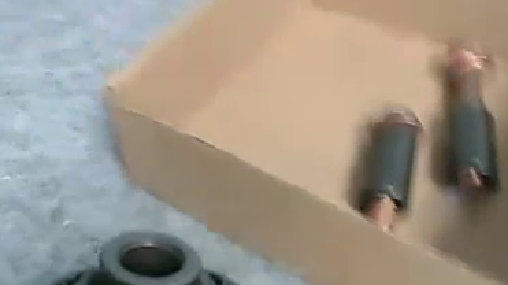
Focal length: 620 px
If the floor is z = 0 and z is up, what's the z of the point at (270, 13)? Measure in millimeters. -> Relative to the floor, the height of the point at (270, 13) is 19 mm.
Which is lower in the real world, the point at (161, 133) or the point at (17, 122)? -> The one that's lower is the point at (17, 122).
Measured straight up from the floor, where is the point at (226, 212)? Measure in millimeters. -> Relative to the floor, the height of the point at (226, 212) is 16 mm.
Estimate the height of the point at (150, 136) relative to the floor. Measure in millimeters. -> The point at (150, 136) is 39 mm above the floor.
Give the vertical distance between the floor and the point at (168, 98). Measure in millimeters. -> The point at (168, 98) is 25 mm above the floor.
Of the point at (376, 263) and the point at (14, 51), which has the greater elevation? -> Of the point at (376, 263) and the point at (14, 51), the point at (376, 263) is higher.
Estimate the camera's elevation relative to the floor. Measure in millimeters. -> The camera is 190 mm above the floor.
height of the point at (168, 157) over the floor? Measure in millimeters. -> The point at (168, 157) is 31 mm above the floor.
